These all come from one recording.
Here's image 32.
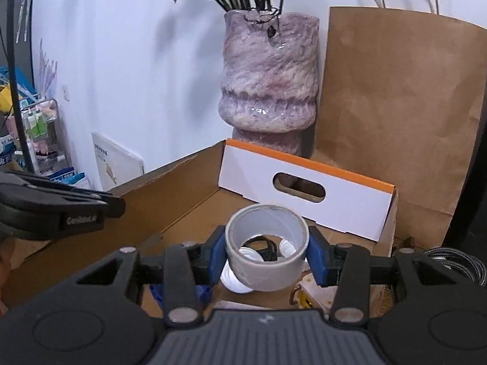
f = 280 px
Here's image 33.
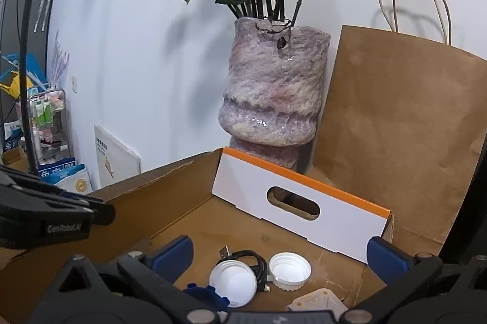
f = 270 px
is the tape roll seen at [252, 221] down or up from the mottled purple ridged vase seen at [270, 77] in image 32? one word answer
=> down
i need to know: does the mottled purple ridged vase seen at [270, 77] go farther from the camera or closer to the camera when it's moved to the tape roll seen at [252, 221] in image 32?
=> closer
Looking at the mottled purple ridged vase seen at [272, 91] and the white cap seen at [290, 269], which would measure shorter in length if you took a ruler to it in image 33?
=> white cap
